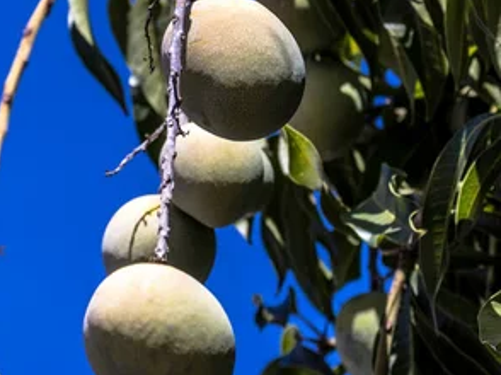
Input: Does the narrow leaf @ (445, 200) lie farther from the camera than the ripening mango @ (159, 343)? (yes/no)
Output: Yes.
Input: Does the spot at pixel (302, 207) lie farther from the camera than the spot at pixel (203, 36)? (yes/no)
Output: Yes.
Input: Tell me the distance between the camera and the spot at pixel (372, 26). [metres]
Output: ~1.64 m.
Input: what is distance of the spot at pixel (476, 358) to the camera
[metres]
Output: ~1.54 m.
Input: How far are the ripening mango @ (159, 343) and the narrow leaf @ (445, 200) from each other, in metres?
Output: ~0.41 m.
